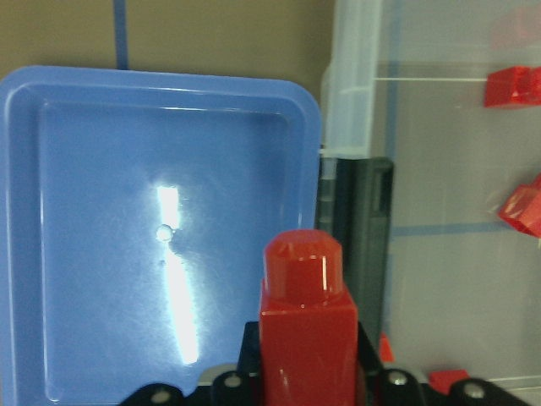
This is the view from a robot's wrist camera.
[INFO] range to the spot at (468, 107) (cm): 36.0
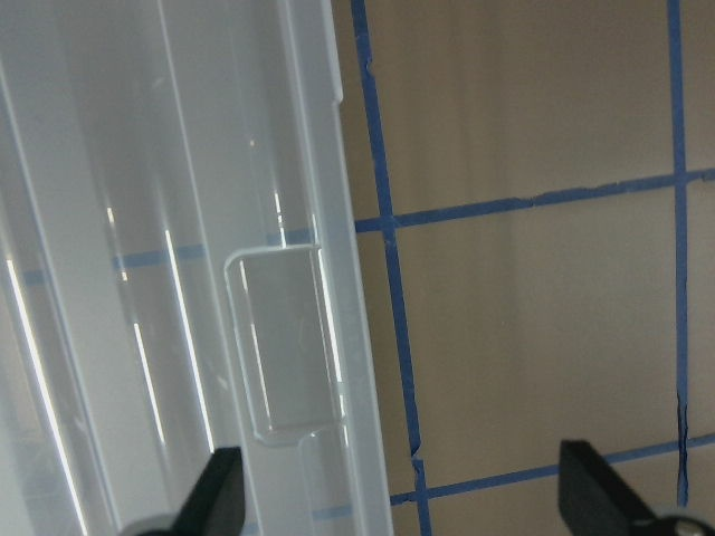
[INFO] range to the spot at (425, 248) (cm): 41.1
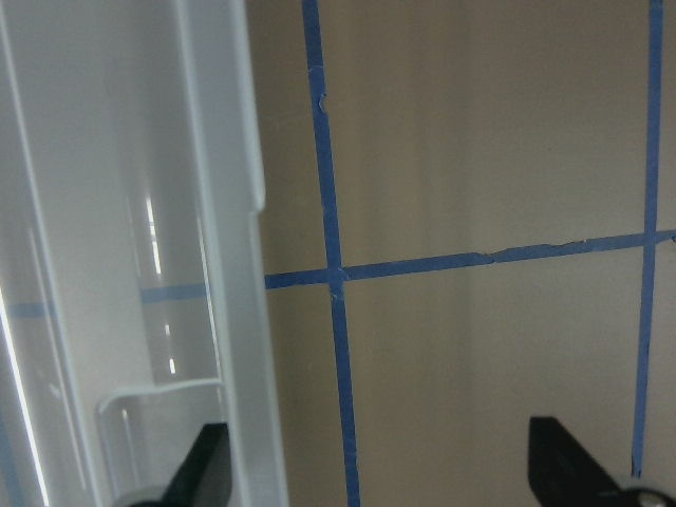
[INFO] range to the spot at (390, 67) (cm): 32.1
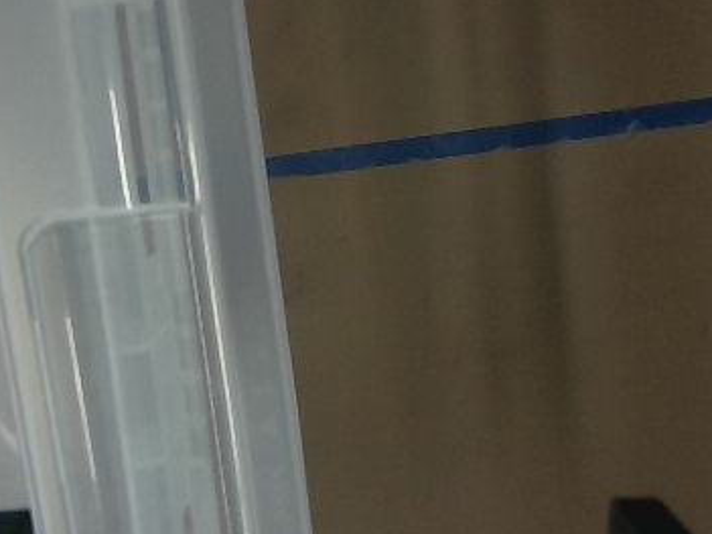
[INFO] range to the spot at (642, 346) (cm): 42.4
